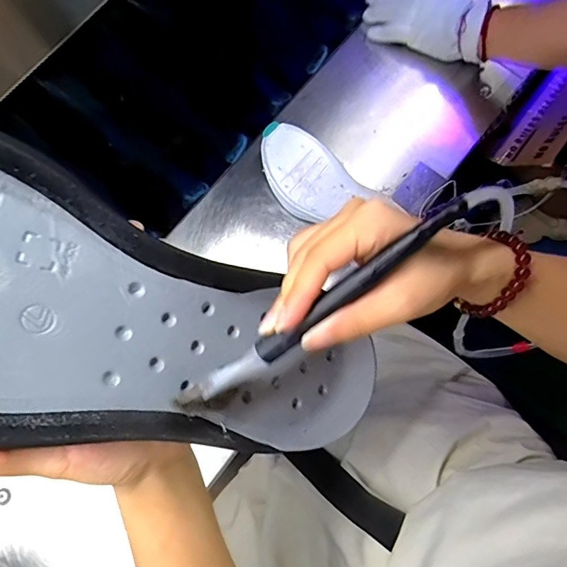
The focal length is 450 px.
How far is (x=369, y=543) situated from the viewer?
0.361 m

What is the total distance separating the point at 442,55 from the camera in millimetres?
596

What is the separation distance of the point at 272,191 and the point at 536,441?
390 mm

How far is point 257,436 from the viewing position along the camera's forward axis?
0.270 meters

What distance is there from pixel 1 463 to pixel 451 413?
34.9 centimetres

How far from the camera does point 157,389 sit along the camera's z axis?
242mm

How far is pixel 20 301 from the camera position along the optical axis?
8.18 inches

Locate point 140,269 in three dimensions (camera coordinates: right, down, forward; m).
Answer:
(-0.075, -0.007, 0.237)

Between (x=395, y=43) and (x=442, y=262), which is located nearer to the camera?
(x=442, y=262)

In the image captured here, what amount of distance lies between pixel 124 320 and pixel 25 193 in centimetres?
7.5

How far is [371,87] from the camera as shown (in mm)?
610

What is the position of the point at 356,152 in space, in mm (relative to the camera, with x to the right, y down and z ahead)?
(97, -175, 600)

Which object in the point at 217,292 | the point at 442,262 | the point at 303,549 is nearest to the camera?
the point at 442,262

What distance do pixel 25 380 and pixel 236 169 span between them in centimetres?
43.4

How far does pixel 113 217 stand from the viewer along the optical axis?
0.222 metres

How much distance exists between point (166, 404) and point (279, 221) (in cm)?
36.8

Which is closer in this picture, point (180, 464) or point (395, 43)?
point (180, 464)

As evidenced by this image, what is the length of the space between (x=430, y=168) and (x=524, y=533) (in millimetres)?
456

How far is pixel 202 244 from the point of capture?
569mm

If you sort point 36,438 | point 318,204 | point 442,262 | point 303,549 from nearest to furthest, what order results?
point 36,438
point 442,262
point 303,549
point 318,204

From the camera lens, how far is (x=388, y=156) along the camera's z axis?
59.4 centimetres

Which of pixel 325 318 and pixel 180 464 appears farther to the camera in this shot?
pixel 180 464

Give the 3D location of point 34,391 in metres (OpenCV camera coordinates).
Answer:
(-0.116, 0.050, 0.209)
